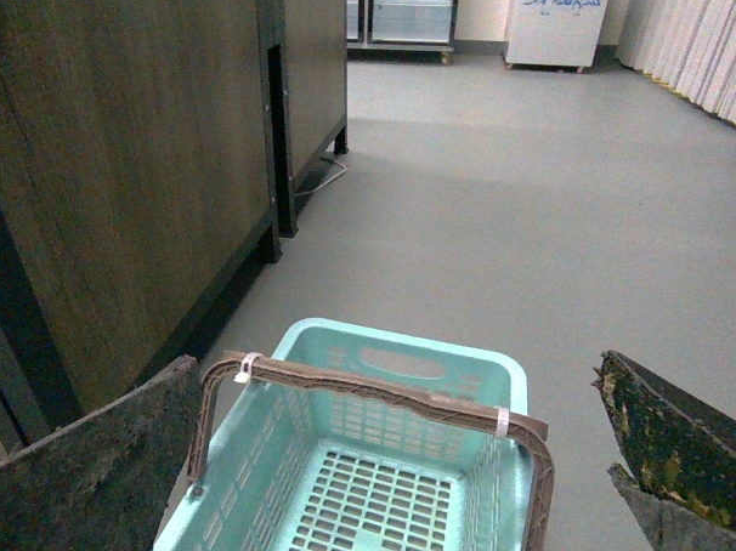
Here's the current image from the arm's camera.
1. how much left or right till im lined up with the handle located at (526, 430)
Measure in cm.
Approximately 12.1 centimeters right.
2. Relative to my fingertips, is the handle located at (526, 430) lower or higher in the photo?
In the photo, the handle located at (526, 430) appears lower than the fingertips.
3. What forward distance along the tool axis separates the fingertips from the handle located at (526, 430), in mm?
163 millimeters.
